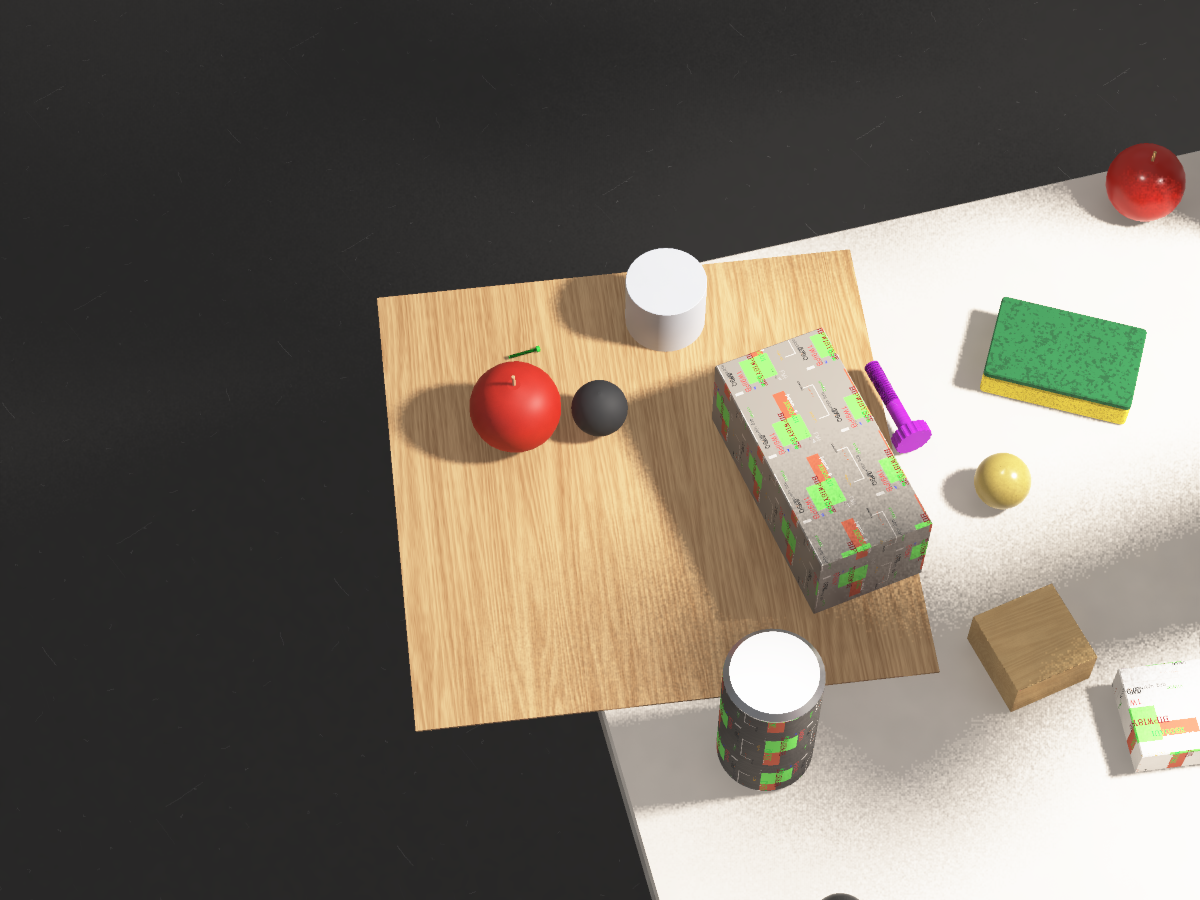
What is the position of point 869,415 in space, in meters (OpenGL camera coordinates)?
(0.190, 0.024, -1.683)

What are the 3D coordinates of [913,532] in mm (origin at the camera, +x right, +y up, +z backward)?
(215, -57, -1639)

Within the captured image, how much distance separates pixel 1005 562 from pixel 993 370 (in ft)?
0.484

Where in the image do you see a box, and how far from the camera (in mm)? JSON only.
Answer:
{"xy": [820, 470], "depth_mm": 1661}

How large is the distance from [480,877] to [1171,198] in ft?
3.717

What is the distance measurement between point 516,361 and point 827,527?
26.4cm

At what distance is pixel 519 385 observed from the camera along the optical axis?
5.616 feet

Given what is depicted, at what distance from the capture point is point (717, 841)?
1.603m

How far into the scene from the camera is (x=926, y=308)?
1820mm

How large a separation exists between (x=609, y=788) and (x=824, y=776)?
100.6cm

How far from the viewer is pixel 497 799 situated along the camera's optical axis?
2.606 m

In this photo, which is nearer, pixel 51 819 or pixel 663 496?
pixel 663 496

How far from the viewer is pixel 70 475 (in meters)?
2.815

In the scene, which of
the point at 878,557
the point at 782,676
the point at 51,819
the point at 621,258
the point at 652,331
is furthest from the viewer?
the point at 621,258

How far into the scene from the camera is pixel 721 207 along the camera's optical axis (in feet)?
9.866

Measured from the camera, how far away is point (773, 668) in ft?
5.031

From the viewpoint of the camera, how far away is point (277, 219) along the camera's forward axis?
9.847 ft
